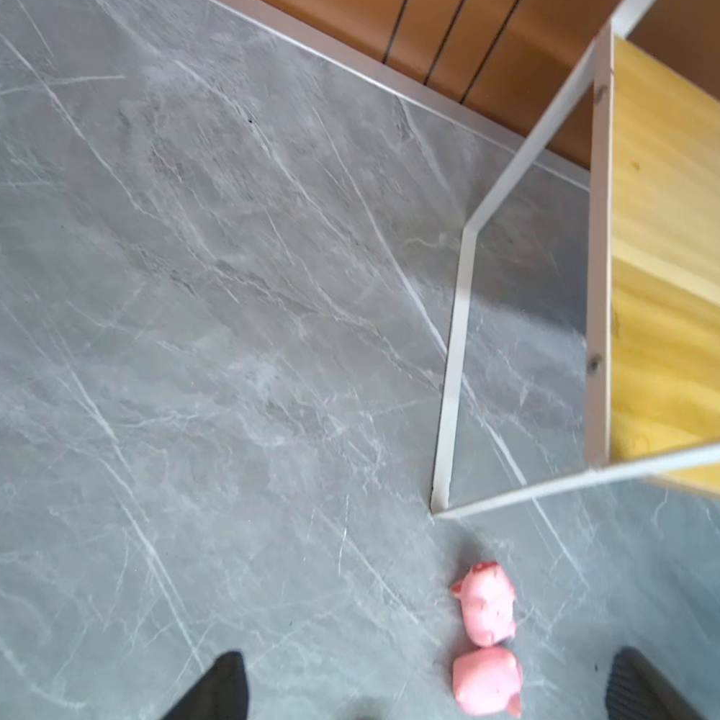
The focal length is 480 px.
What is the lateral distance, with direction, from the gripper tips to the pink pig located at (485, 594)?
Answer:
right by 3.3 centimeters
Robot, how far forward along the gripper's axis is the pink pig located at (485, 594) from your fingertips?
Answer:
14.2 centimeters
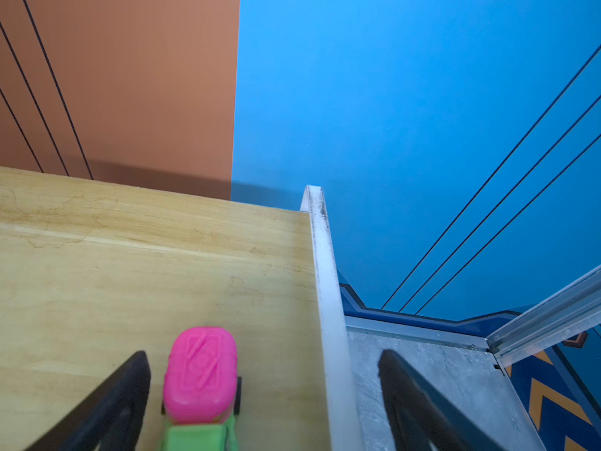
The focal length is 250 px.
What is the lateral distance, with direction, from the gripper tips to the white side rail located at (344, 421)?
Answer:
right by 2.9 centimeters
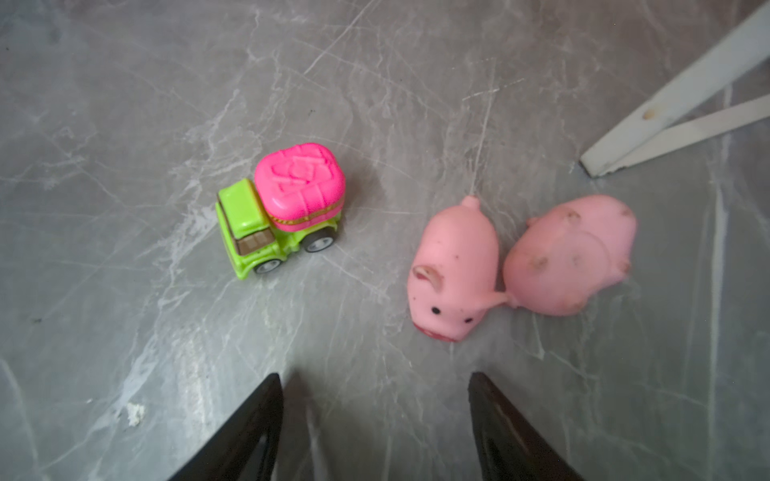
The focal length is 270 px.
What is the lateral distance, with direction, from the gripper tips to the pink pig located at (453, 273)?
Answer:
right by 2.8 centimeters
